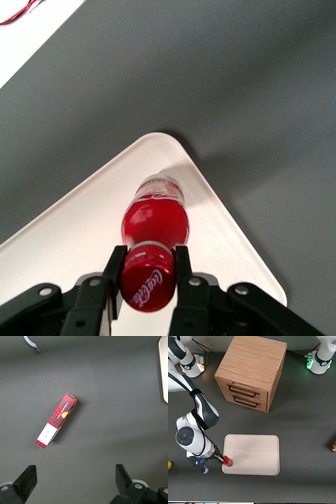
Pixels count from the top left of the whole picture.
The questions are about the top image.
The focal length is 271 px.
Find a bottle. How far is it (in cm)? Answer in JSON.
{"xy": [153, 224], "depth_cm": 16.0}
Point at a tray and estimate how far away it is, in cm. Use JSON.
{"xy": [64, 231], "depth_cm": 34.4}
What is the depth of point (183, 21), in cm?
29.2
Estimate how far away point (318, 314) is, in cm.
30.9
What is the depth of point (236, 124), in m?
0.297
